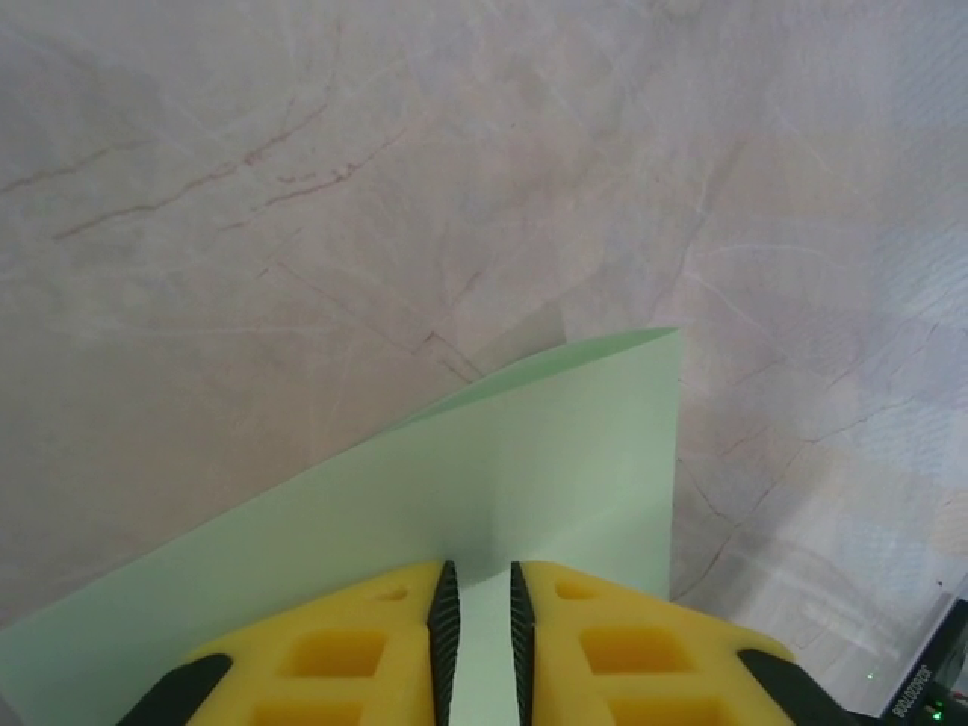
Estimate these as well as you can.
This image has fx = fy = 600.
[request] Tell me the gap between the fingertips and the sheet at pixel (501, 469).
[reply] Roughly 1.9 centimetres
